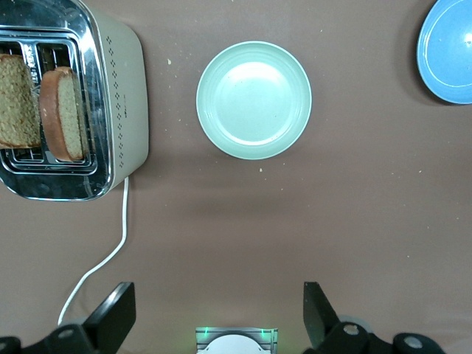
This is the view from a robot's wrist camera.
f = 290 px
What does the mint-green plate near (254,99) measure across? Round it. 20 cm.
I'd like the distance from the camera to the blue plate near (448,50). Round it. 48 cm.
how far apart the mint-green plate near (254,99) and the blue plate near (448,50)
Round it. 34 cm.
